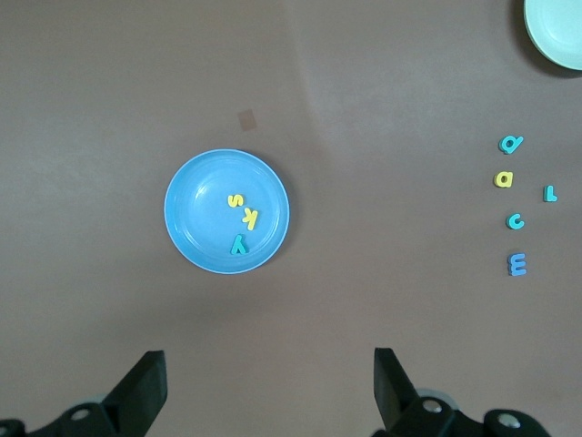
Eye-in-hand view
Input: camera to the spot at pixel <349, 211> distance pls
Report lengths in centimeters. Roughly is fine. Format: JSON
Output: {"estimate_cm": 58}
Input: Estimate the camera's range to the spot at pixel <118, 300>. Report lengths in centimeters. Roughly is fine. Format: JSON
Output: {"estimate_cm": 61}
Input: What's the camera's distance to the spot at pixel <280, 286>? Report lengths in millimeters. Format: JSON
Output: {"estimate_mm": 596}
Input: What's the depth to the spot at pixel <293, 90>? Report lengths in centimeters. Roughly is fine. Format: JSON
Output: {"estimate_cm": 55}
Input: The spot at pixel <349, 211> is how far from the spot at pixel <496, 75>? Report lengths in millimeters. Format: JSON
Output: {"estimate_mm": 307}
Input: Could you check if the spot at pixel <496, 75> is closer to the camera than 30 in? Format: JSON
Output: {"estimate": true}
